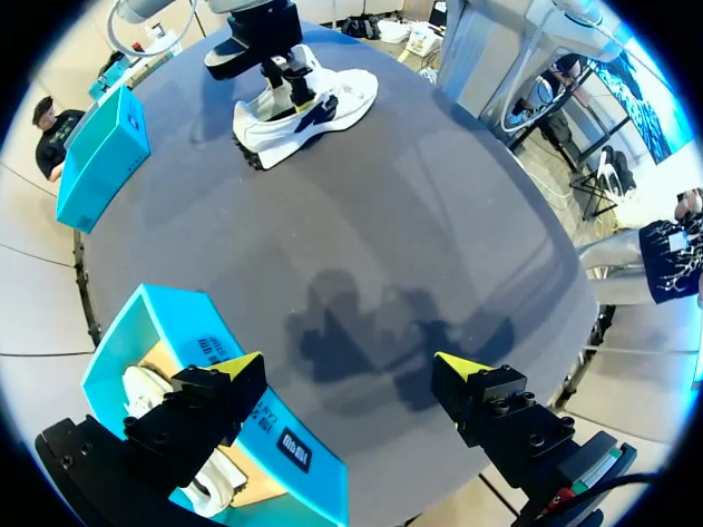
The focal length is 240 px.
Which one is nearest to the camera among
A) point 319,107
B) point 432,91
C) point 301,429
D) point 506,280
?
point 301,429

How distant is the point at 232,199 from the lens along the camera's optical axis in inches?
13.79

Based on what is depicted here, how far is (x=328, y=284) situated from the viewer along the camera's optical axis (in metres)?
0.332

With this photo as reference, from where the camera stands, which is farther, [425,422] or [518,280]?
[518,280]

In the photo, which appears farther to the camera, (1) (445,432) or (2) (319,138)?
(2) (319,138)

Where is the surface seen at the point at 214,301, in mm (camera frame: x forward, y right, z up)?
(320, -214, -58)

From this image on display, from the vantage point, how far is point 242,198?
35.1 cm

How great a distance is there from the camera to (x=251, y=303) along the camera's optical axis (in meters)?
0.322

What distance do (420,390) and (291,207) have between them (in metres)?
0.343

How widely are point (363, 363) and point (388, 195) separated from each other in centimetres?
25.7

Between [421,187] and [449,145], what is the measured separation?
126 millimetres

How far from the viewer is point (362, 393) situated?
305 mm

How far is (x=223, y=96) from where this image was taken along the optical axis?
1.313 ft

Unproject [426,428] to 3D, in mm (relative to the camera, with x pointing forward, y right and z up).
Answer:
(295, 120, -263)

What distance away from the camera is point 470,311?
33.1 centimetres

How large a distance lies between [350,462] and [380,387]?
0.152m

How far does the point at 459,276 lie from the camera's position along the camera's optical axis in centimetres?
34.0

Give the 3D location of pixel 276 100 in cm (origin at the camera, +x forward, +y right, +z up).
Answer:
(31.8, -12.7, 27.9)

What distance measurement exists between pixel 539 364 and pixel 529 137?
208.7 cm

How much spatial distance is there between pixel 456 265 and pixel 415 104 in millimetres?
346

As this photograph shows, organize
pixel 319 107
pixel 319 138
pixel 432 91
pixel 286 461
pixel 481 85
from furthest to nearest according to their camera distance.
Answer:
1. pixel 481 85
2. pixel 432 91
3. pixel 319 138
4. pixel 319 107
5. pixel 286 461

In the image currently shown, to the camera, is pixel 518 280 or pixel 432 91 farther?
pixel 432 91

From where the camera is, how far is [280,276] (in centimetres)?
33.1
